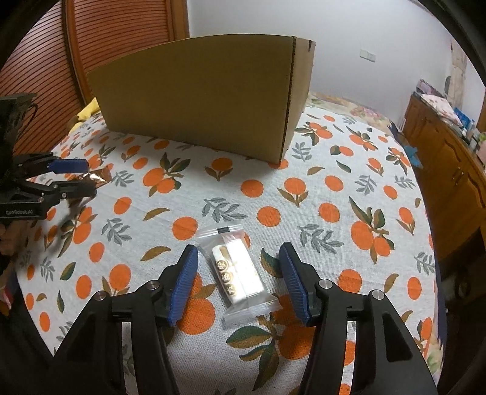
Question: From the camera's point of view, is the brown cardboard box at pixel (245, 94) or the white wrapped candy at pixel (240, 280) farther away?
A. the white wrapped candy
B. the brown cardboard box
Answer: B. the brown cardboard box

